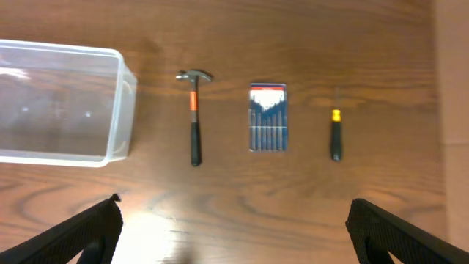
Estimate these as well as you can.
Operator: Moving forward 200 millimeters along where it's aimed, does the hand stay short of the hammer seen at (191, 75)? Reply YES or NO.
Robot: YES.
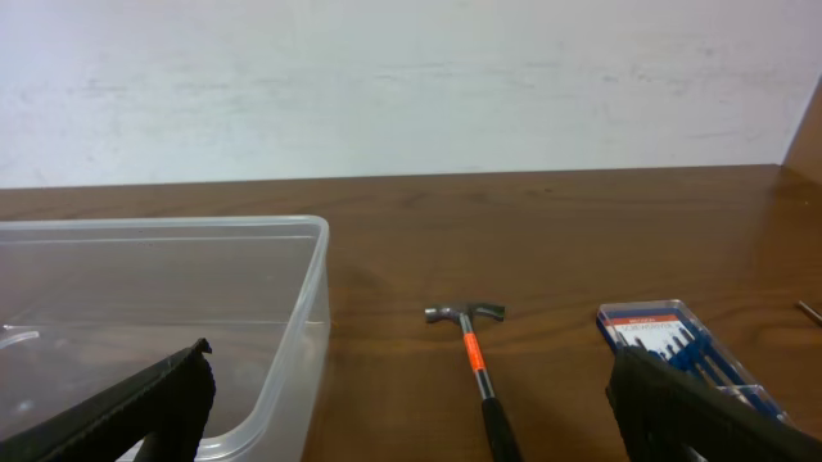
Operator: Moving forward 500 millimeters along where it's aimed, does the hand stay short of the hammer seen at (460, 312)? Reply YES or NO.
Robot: NO.
